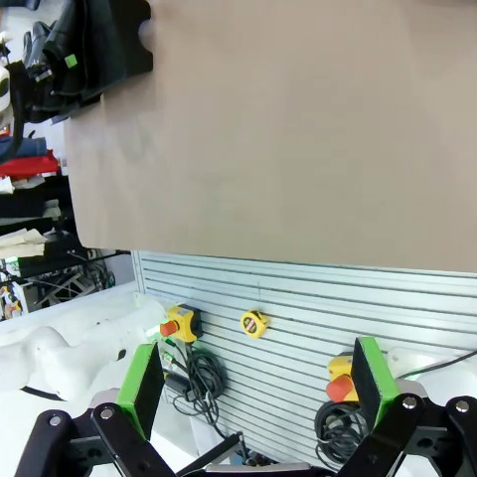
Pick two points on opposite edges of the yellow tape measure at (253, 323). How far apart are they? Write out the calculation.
True span ≈ 5.8 cm
Opposite edges: (243, 314), (262, 332)
Span in the image = √((262 - 243)² + (332 - 314)²) = 26 px
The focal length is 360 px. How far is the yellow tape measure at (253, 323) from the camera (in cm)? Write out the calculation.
Distance = focal length · true span / span in the image = 360 · 5.8 / 26 = 80.3 cm
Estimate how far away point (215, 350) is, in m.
0.92
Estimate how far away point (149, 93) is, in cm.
65.6
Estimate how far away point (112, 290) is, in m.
2.21
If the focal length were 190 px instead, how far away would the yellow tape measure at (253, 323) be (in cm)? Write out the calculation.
Distance = focal length · true span / span in the image = 190 · 5.8 / 26 = 42.4 cm
